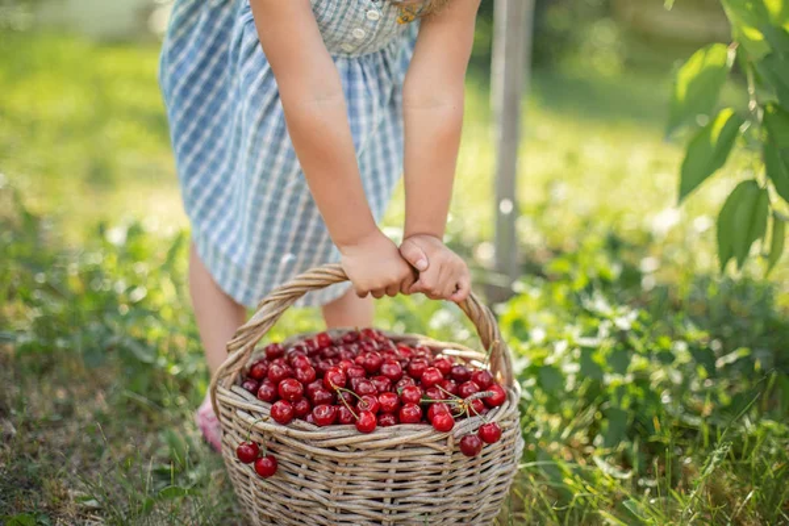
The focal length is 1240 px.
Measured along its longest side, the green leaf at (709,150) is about 0.4 feet.
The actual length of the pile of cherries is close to 0.8 feet.
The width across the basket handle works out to 0.8 feet.
